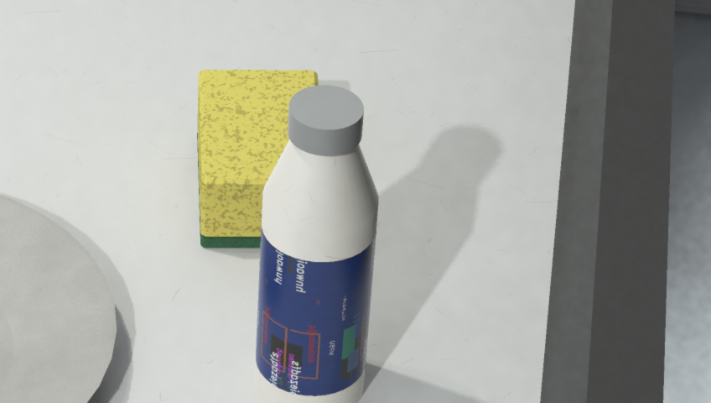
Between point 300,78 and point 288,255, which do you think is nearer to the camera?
point 288,255

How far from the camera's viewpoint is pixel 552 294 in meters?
1.076

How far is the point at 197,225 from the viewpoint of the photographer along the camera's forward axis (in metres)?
1.143

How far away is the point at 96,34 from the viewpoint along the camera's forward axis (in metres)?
1.260

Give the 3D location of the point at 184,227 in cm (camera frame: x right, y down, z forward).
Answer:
(-8.0, 1.2, 114.1)

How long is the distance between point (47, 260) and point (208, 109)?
111 millimetres

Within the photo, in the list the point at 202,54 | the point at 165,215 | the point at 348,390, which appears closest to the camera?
the point at 348,390

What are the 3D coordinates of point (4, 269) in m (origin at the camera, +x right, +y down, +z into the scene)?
(-0.158, 0.030, 1.096)

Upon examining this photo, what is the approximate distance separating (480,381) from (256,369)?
3.92 inches

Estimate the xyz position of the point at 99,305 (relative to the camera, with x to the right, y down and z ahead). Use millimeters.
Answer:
(-112, 45, 1068)

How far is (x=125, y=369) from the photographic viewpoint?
3.485ft

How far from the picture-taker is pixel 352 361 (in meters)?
1.032

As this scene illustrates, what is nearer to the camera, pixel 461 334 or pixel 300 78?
pixel 461 334

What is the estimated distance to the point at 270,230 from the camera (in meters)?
0.992

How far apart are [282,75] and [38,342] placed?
0.194 metres

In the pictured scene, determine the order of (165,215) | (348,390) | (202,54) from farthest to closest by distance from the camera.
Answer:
(202,54), (165,215), (348,390)

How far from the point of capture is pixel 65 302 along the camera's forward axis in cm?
107.5

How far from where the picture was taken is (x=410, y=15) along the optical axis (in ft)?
4.232

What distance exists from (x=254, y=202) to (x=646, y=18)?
371 millimetres

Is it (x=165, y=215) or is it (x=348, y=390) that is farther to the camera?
(x=165, y=215)

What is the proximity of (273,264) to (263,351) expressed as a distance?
51mm

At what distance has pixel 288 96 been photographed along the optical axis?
1.158 meters

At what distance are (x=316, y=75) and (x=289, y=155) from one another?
0.203 m
